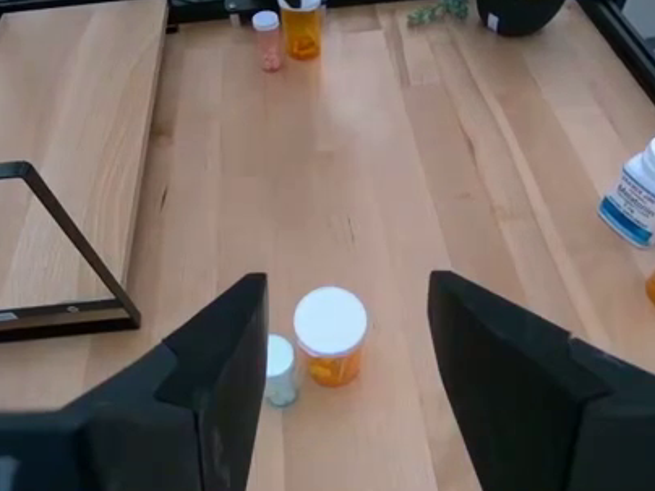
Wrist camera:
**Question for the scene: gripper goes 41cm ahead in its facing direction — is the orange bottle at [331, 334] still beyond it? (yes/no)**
No

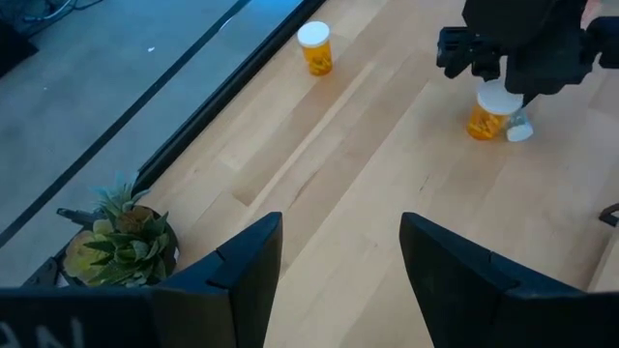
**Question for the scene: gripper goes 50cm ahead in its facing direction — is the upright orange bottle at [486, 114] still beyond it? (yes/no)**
No

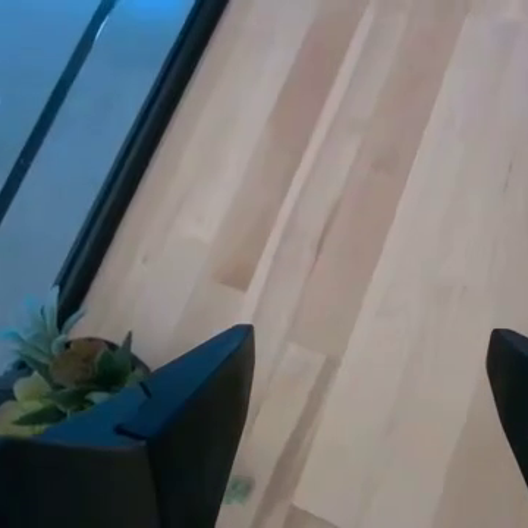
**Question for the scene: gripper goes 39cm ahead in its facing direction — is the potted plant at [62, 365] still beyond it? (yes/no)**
No

